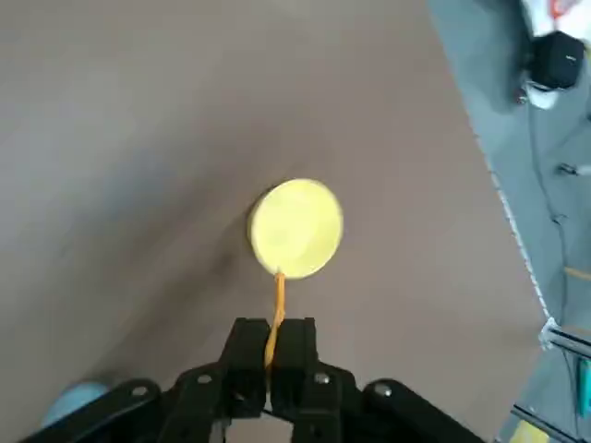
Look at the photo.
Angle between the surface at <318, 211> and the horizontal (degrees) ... 68
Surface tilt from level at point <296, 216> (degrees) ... 4
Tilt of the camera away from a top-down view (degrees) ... 29
